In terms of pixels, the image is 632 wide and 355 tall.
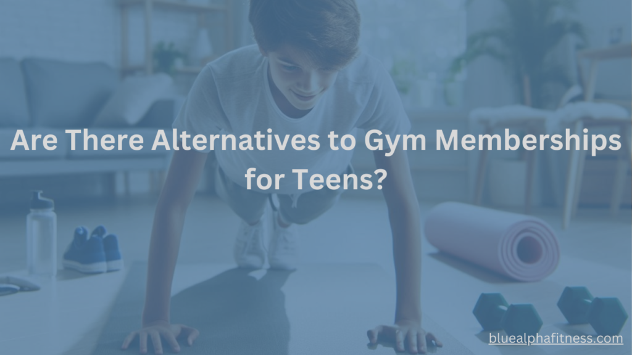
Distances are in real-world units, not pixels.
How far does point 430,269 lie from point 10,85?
107 inches

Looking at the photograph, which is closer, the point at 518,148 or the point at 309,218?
the point at 309,218

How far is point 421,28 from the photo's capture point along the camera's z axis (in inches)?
170

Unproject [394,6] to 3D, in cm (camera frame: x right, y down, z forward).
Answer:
(59, -129, 439)

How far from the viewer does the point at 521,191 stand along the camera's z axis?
142 inches

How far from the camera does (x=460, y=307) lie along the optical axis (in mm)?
1486

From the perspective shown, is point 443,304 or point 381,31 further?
point 381,31

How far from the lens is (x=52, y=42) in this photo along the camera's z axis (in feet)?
12.6

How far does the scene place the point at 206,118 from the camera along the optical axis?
120 cm

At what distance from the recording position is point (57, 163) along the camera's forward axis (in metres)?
3.04

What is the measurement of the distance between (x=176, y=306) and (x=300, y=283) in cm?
39

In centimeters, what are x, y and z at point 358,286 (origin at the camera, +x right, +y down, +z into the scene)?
(12, 31, 167)

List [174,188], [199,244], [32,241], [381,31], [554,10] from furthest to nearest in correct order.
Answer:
1. [381,31]
2. [554,10]
3. [199,244]
4. [32,241]
5. [174,188]

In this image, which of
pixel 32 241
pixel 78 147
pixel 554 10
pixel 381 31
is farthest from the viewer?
pixel 381 31

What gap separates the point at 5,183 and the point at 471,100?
3068 millimetres

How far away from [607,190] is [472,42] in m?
1.23

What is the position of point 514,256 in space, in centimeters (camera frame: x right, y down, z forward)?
(61, 24, 178)

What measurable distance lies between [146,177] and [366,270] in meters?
2.90

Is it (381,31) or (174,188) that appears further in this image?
(381,31)

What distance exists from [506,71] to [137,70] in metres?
2.57

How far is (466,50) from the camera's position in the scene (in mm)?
3816

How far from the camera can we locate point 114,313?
1388 mm

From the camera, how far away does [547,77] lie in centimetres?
359
